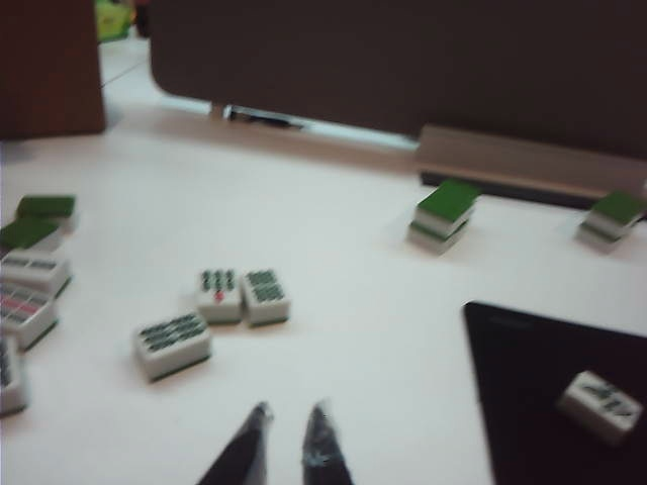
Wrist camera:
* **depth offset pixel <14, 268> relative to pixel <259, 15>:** -29.7 centimeters
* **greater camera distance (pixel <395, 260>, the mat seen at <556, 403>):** pixel <395, 260>
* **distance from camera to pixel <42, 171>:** 53.9 centimeters
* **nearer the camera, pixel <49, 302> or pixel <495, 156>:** pixel <49, 302>
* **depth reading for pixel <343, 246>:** 49.5 centimeters
